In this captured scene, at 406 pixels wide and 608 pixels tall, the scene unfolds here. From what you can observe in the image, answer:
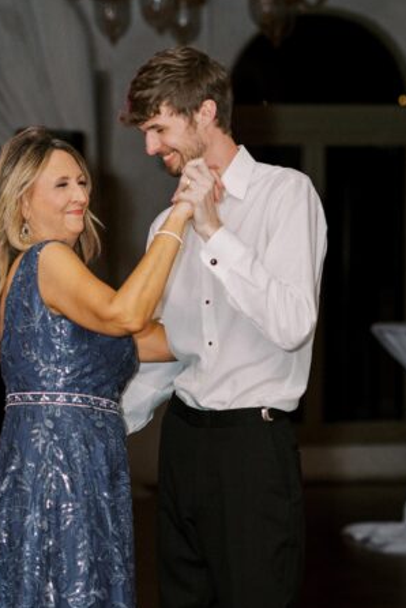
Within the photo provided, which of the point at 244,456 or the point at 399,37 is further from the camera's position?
the point at 399,37

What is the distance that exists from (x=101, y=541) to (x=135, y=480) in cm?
800

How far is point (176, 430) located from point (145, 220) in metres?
7.77

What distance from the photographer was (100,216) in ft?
36.5

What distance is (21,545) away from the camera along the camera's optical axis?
11.2 feet

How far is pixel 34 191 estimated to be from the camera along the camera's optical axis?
11.5 ft

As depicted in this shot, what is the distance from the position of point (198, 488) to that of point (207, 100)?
2.46 feet

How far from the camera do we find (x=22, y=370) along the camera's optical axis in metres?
3.49

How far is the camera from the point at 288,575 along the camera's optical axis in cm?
356

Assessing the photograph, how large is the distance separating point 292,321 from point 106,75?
311 inches

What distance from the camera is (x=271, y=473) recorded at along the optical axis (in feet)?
11.5

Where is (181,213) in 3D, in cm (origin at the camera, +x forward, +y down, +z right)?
(333, -16, -4)

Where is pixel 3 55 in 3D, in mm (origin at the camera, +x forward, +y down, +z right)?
(10845, -1463, -1176)

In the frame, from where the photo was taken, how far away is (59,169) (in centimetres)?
348

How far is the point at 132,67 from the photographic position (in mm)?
11198

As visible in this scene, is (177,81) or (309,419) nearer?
(177,81)

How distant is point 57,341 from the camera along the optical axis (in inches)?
136

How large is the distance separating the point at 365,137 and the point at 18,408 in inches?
334

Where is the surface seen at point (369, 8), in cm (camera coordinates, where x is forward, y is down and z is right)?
(1177, -187, 106)

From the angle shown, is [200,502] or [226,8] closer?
[200,502]

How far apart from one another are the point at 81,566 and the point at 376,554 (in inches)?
215
